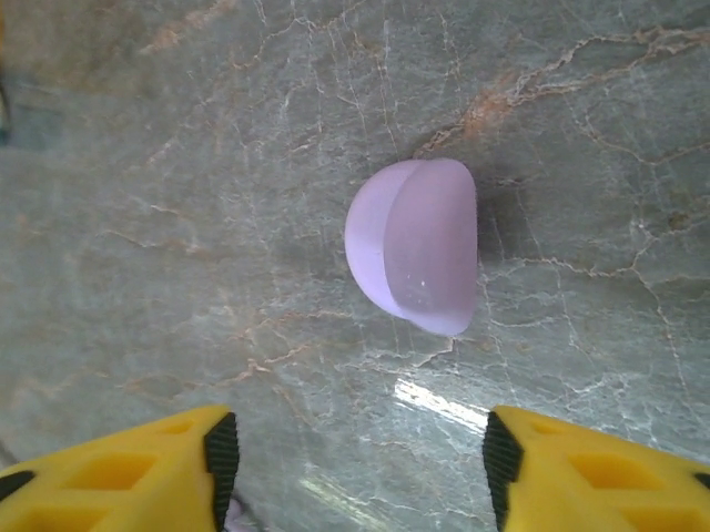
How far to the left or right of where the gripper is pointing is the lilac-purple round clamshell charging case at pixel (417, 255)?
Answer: right by 0.5 inches
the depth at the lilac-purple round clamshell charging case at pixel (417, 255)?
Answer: 4.1 inches
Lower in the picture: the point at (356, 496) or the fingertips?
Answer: the point at (356, 496)
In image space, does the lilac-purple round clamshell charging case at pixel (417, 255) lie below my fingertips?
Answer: no
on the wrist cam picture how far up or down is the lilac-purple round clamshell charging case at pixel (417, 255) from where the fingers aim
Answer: up by 1.1 inches
